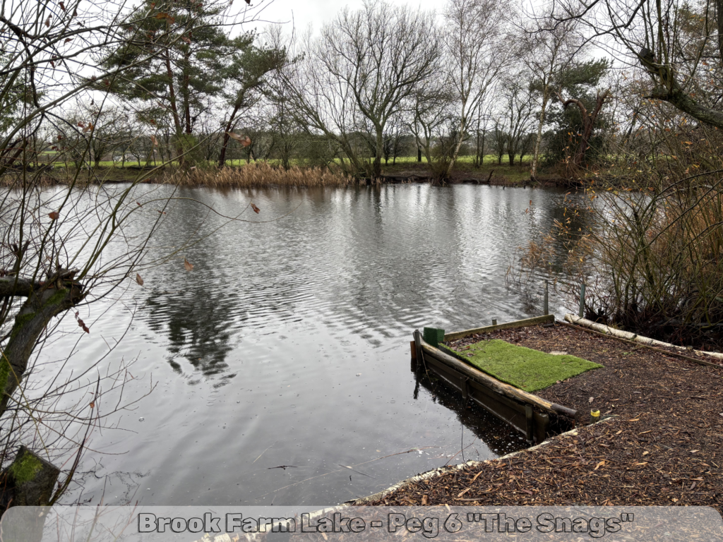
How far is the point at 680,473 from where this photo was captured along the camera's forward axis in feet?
11.5

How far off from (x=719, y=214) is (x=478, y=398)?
3.93m

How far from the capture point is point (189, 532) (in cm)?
423

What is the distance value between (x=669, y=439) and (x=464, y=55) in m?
31.3

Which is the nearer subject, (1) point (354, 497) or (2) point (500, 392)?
(1) point (354, 497)

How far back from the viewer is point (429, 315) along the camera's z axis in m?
9.24

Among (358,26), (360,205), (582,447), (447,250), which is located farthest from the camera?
(358,26)

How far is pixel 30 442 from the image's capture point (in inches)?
181

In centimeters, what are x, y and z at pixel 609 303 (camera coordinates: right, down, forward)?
(413, 53, 809)

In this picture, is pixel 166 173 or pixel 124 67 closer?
pixel 124 67

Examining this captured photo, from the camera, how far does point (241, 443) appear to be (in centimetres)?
545

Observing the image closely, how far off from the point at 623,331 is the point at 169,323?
7.53m

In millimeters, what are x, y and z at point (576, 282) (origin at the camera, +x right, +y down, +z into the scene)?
(4625, 251, 10461)

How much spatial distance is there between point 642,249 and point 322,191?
2509cm

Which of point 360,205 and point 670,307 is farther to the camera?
point 360,205

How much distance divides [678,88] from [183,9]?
3488mm

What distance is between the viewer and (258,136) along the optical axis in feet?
99.1

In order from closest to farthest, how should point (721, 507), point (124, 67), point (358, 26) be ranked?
1. point (124, 67)
2. point (721, 507)
3. point (358, 26)

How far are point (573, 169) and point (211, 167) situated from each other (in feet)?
18.5

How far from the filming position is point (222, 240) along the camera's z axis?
16.0m

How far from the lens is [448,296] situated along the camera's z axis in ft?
34.0

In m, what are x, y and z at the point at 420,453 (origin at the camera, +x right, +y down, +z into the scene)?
(0.64, 1.98, 5.29)

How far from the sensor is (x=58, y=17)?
2568 mm
